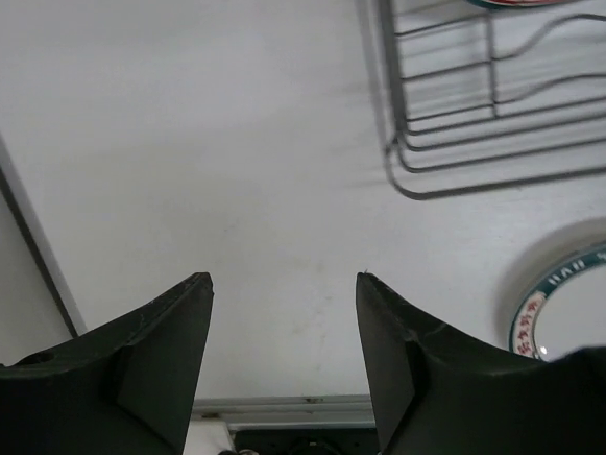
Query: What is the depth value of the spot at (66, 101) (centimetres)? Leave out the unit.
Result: 36
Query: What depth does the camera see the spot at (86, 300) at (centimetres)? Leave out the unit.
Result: 45
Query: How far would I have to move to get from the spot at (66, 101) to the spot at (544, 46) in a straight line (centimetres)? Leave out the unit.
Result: 40
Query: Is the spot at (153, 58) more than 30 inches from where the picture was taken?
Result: No.
